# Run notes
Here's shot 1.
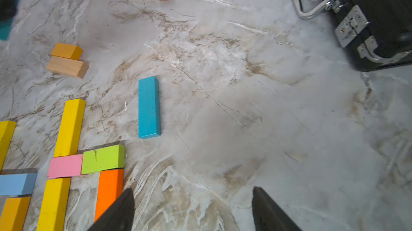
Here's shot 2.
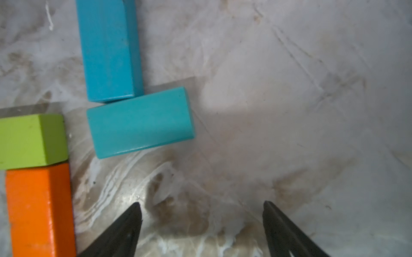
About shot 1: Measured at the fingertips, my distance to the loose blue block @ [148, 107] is 6.8 inches.
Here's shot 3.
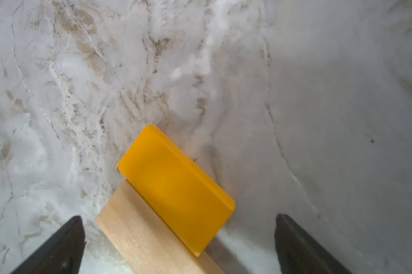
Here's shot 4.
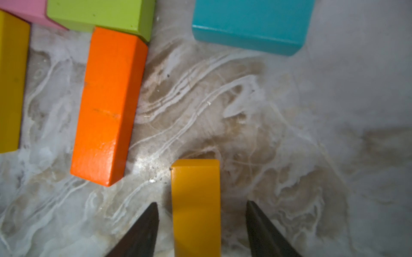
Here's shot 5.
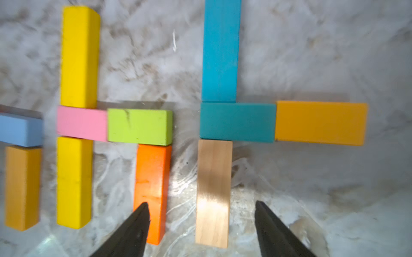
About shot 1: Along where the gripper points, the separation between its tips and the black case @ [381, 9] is 5.1 inches.
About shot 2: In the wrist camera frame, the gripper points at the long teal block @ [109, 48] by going up.
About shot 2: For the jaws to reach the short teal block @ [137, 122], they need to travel 1.5 inches to the left, 2.1 inches up and 0.6 inches forward.
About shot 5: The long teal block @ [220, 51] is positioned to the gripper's right.
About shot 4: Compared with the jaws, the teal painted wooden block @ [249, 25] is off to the right.
